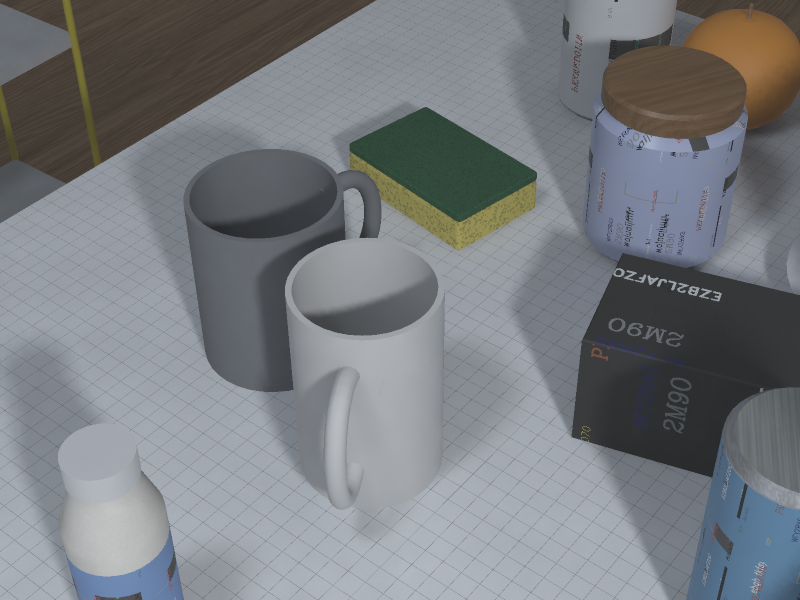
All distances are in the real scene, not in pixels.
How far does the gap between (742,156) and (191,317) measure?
38.2 cm

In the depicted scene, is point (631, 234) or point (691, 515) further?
point (631, 234)

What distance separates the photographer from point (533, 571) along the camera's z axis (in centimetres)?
60.5

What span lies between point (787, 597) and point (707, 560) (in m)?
0.037

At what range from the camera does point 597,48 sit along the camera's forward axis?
857mm

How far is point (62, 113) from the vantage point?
2.596 metres

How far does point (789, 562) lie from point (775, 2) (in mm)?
2632

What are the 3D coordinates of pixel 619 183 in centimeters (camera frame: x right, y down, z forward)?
(12.5, -6.6, 73.8)

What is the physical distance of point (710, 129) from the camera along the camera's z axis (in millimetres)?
708

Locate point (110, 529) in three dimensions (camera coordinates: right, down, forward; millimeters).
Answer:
(-112, 89, 504)

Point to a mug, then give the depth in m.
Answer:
[264,265], 0.642 m

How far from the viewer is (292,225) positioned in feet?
2.369

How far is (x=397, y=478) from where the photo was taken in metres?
0.625

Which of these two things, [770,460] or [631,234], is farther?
[631,234]

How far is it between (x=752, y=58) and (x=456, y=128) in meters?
0.195

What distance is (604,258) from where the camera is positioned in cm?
78.2

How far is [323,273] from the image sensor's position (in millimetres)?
620

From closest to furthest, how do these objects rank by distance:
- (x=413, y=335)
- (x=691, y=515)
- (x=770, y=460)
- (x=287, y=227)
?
(x=770, y=460), (x=413, y=335), (x=691, y=515), (x=287, y=227)
